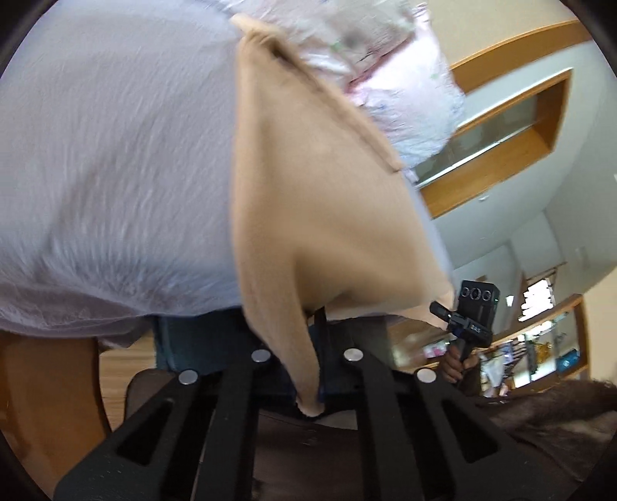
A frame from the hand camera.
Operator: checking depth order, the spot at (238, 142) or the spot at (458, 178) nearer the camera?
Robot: the spot at (238, 142)
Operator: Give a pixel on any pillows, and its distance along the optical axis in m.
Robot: (401, 77), 0.44 m
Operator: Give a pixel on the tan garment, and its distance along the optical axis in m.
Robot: (320, 216), 0.13 m
